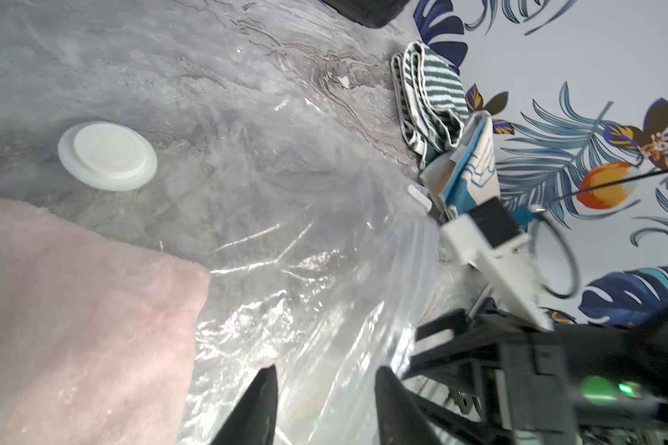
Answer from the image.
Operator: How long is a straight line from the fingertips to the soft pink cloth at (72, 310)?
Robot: ~18.5cm
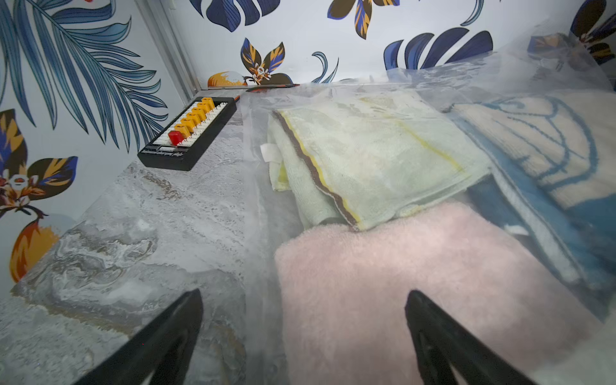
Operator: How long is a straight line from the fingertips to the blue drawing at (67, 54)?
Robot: ~37.7cm
